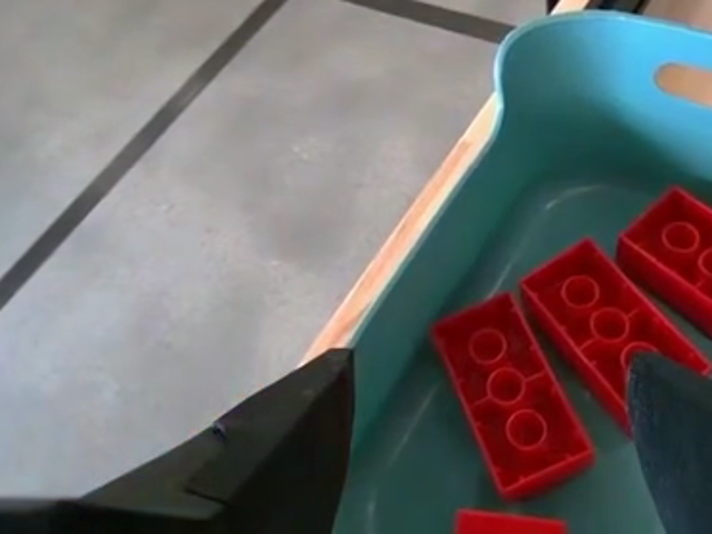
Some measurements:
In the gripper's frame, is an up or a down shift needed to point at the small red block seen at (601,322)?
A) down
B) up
A
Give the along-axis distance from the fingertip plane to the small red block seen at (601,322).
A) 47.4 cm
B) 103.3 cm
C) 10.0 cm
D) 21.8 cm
C
